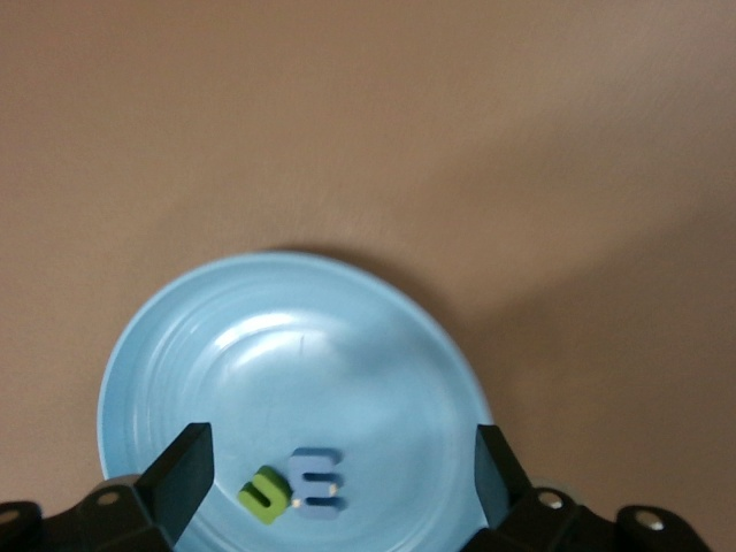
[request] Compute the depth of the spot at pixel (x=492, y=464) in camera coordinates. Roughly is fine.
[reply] 12 cm.
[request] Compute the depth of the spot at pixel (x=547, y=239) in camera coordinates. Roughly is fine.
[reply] 20 cm.
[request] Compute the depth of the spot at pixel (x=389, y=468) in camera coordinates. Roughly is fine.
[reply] 23 cm.
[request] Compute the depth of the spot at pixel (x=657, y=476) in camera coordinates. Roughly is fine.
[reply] 21 cm.
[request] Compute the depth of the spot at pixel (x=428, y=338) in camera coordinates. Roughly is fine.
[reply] 20 cm.
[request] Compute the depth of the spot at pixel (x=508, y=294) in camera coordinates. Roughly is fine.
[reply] 21 cm.
